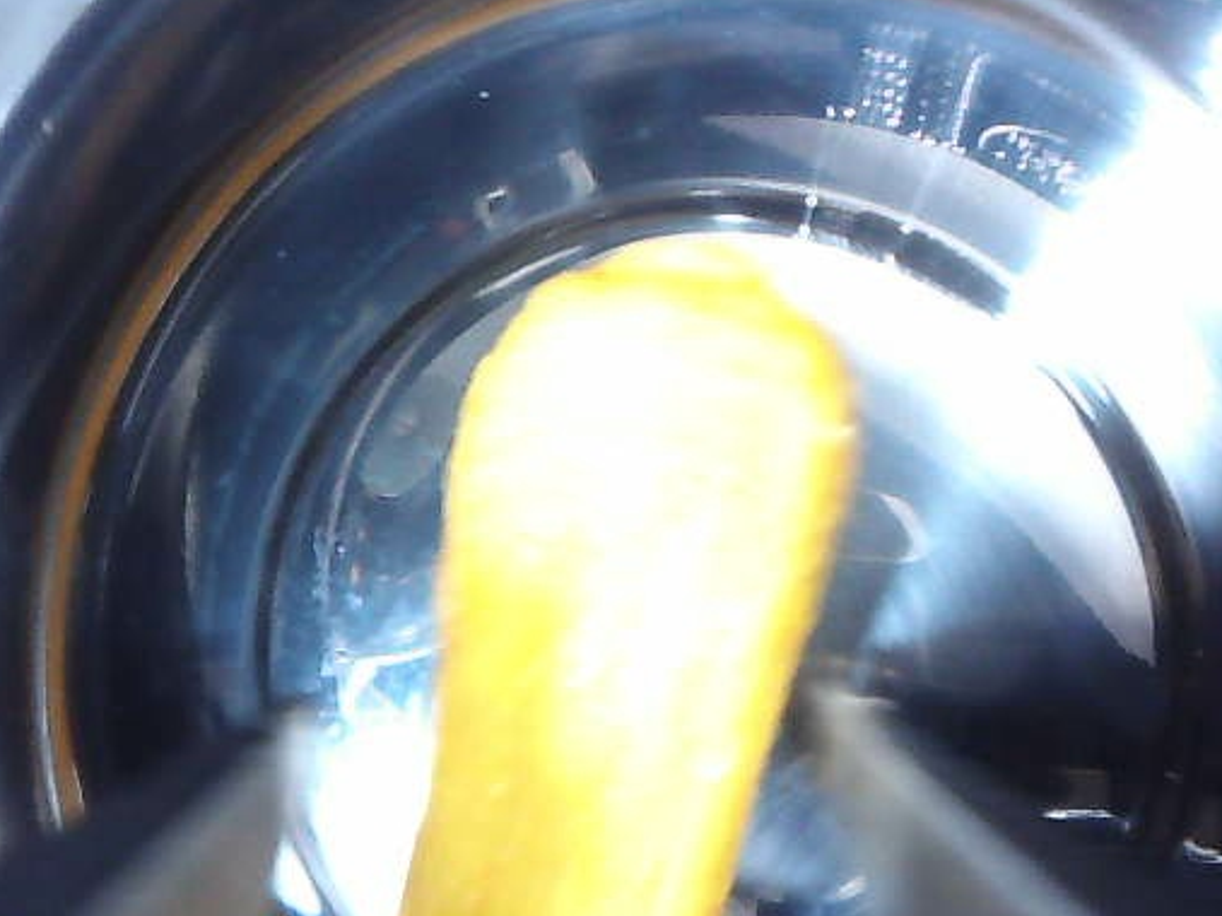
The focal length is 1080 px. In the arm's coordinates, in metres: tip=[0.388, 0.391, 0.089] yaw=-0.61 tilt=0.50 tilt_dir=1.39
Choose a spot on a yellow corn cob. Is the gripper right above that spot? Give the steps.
Yellow corn cob: at (654, 447)
Where the gripper would land: (584, 720)
Offset right in the picture ≈ 0.014 m
Offset up in the picture ≈ 0.029 m
Picture right, in the arm's axes = (cos(yaw), sin(yaw)) = (cos(-0.61), sin(-0.61)) = (0.820, -0.573)
Picture up, in the arm's axes = (-sin(yaw), cos(yaw)) = (0.573, 0.820)
Move = offset right × picture right + offset up × picture up = 0.014 × (0.820, -0.573) + 0.029 × (0.573, 0.820) = (0.028, 0.016) m
Goal = tip + move = (0.388, 0.391) + (0.028, 0.016) = (0.416, 0.407) m
Distance to move = √(0.028² + 0.016²) = 0.032 m
Lined up (within 0.02 m)? 0.032 ≥ 0.02, so no
